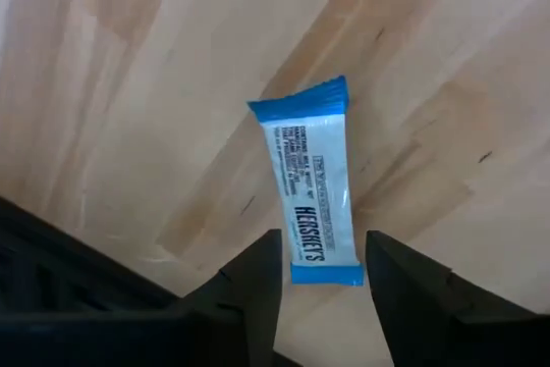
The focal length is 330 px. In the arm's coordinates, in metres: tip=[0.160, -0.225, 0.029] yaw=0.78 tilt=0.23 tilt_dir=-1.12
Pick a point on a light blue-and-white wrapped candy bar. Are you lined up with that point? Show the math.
Light blue-and-white wrapped candy bar: at (313, 184)
Spot straight below the gripper: (325, 209)
Gap right in the image ≈ -0.004 m
Gap up in the image ≈ 0.011 m
Image right, in the arm's axes = (cos(yaw), sin(yaw)) = (cos(0.78), sin(0.78)) = (0.711, 0.703)
Image up, in the arm's axes = (-sin(yaw), cos(yaw)) = (-0.703, 0.711)
Move = gap right × image right + gap up × image up = -0.004 × (0.711, 0.703) + 0.011 × (-0.703, 0.711) = (-0.011, 0.005) m
New position = tip + move = (0.160, -0.225) + (-0.011, 0.005) = (0.149, -0.220) m
Distance to move = √((-0.011)² + 0.005²) = 0.012 m
Lined up (within 0.02 m)? 0.012 < 0.02, so yes
